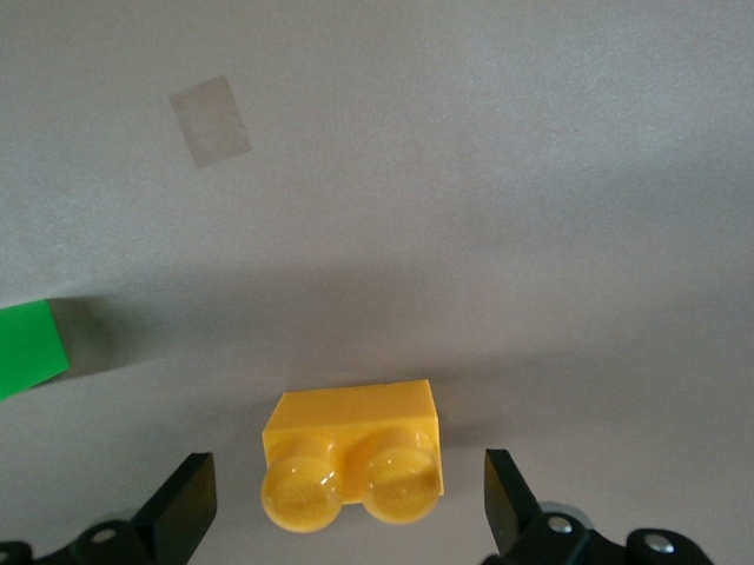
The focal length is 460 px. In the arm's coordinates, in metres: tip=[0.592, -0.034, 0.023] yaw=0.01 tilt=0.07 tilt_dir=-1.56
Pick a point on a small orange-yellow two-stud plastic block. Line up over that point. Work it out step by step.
Small orange-yellow two-stud plastic block: pixel (351, 444)
Where the gripper would land: (352, 459)
Gap right in the picture ≈ 0.000 m
Gap up in the picture ≈ 0.007 m
Picture right, in the arm's axes = (cos(yaw), sin(yaw)) = (cos(0.01), sin(0.01)) = (1.000, 0.010)
Picture up, in the arm's axes = (-sin(yaw), cos(yaw)) = (-0.010, 1.000)
Move = gap right × picture right + gap up × picture up = 0.000 × (1.000, 0.010) + 0.007 × (-0.010, 1.000) = (0.000, 0.007) m
New position = tip + move = (0.592, -0.034) + (0.000, 0.007) = (0.592, -0.027) m
Distance to move = √(0.000² + 0.007²) = 0.007 m
Lined up before moving (within 0.02 m)? 0.007 < 0.02, so yes
